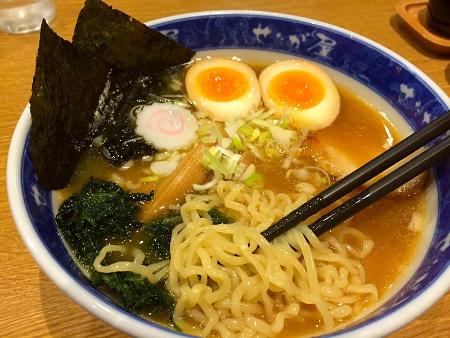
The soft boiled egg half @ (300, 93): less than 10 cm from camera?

no

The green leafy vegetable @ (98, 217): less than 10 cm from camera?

no

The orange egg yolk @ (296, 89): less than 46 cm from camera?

yes

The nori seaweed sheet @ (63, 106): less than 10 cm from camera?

no

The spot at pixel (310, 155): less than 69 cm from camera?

yes

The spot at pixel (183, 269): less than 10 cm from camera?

no

